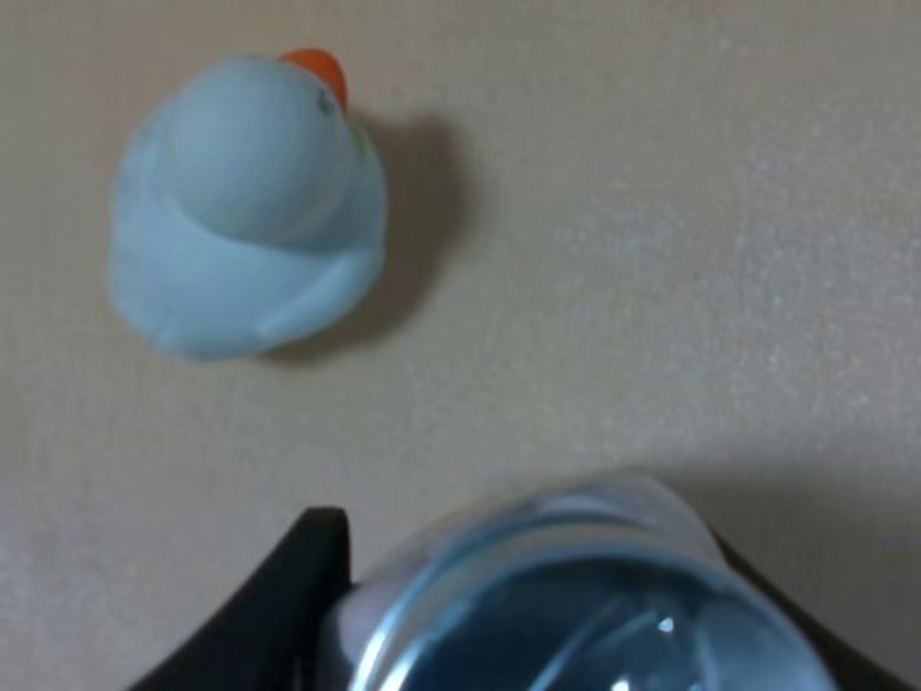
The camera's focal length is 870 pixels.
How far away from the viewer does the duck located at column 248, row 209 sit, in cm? 14.0
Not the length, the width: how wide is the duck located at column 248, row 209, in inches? 1.9
